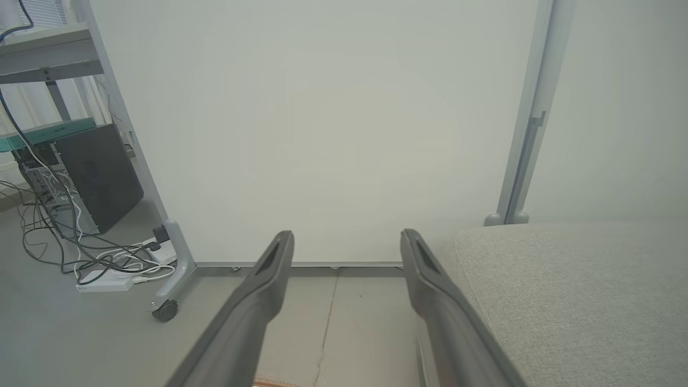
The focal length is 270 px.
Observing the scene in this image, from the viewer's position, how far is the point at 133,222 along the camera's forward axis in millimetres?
1407

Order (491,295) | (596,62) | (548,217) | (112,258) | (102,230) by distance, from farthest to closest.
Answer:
(102,230) → (112,258) → (548,217) → (596,62) → (491,295)

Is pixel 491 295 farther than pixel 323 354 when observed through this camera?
No

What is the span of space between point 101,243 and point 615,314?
169.0 centimetres

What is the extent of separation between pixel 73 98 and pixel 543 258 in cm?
373.0

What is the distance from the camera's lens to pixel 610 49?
52.3cm

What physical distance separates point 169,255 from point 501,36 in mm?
1265

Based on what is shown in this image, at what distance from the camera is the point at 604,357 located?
8.87 inches

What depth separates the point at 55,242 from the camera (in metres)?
1.228

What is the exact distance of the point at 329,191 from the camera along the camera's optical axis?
0.733 metres

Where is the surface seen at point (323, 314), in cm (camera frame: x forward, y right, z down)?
(76.2, -6.0, 28.6)

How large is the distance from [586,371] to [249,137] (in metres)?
0.727

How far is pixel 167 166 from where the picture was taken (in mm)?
729

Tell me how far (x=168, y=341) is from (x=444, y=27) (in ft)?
3.363

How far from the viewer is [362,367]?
61.8cm

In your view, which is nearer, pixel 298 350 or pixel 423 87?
pixel 423 87

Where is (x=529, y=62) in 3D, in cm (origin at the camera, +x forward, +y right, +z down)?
(55.7, 40.1, -33.4)

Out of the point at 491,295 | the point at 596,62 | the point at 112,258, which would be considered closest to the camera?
the point at 491,295

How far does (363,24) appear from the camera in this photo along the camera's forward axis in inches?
21.45

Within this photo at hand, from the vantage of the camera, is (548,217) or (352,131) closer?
(352,131)

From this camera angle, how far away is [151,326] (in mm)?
757

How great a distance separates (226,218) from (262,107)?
354mm

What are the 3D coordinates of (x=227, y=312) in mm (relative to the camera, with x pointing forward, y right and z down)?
(72, -32, 27)
